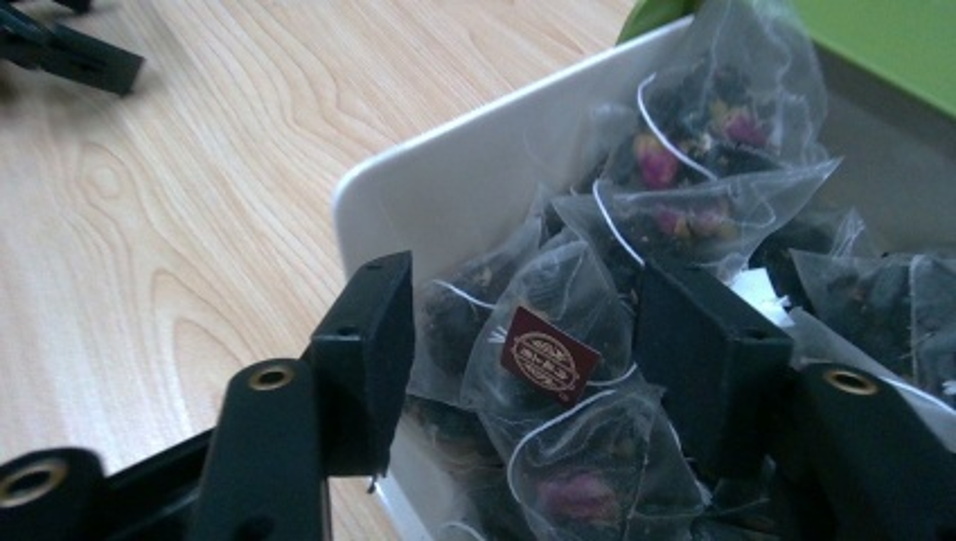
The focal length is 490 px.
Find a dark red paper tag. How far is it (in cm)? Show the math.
Location: (546, 357)
Endpoints: (507, 334), (584, 381)
Apparent span = √((584 − 507)² + (381 − 334)²) = 90 px
Real span ≈ 1.9 cm
Depth = focal length × real span / apparent span = 490 × 1.9 / 90 = 10.3 cm
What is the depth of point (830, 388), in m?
0.064
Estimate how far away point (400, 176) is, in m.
0.107
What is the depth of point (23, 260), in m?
0.210
